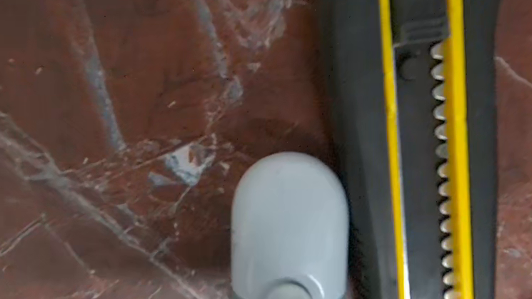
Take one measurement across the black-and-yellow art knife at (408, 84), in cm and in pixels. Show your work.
True size ≈ 3.5 cm
Edges: (329, 81), (494, 88)
Size in the image = √((494 − 329)² + (88 − 81)²) = 165 px
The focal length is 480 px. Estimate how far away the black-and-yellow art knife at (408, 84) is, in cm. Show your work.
Distance from the camera = focal length × true size / size in the image = 480 × 3.5 / 165 = 10.2 cm
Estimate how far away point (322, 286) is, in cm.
11.3
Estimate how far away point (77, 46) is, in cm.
11.8
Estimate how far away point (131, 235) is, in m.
0.13
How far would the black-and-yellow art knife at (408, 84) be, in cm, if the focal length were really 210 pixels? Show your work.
Distance from the camera = focal length × true size / size in the image = 210 × 3.5 / 165 = 4.5 cm
